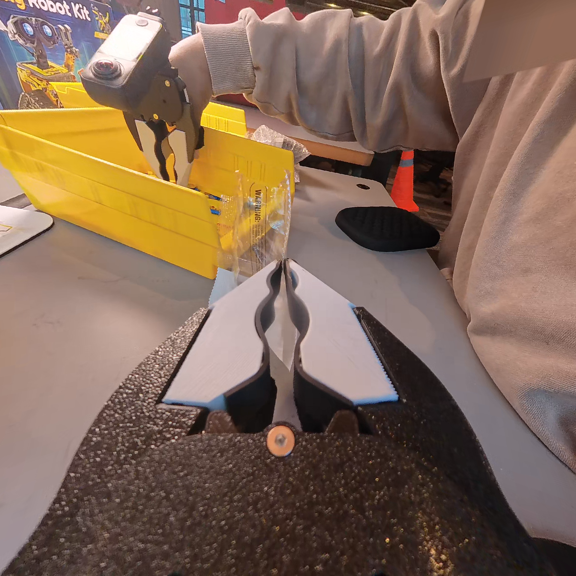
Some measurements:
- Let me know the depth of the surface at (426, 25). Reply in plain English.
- As far as I can tell, the surface at (426, 25) is 0.293 m from the camera.
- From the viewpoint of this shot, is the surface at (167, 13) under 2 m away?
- no
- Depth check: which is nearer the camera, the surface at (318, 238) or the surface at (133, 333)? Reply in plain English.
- Of the surface at (318, 238) and the surface at (133, 333), the camera is closer to the surface at (133, 333).
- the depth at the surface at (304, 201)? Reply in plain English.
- From the lens, the surface at (304, 201) is about 0.484 m away.
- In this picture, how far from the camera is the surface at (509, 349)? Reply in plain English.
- From the lens, the surface at (509, 349) is about 0.220 m away.
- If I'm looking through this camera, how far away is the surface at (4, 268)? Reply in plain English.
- In camera coordinates, the surface at (4, 268) has a depth of 0.234 m.
